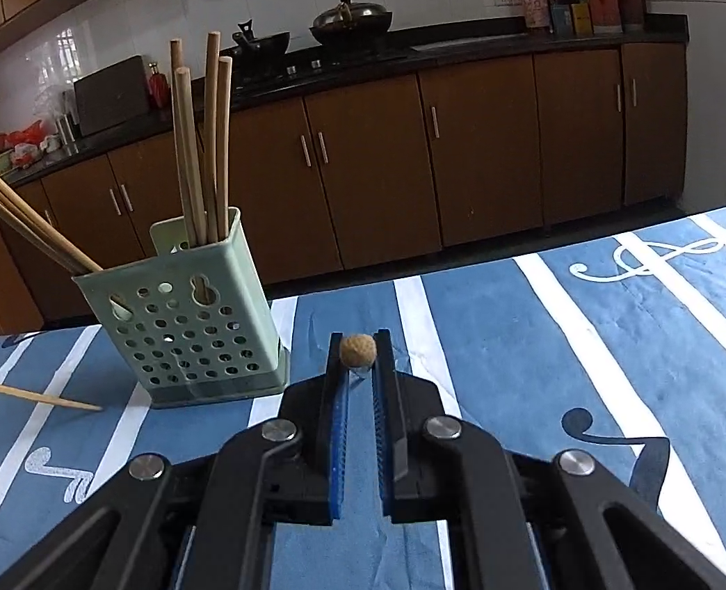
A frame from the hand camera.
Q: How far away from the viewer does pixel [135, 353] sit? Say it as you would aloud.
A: Three hundred fifteen millimetres
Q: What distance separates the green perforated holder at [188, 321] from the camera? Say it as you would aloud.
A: Three hundred one millimetres
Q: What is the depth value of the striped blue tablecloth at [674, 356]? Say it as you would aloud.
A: Two hundred eighty millimetres
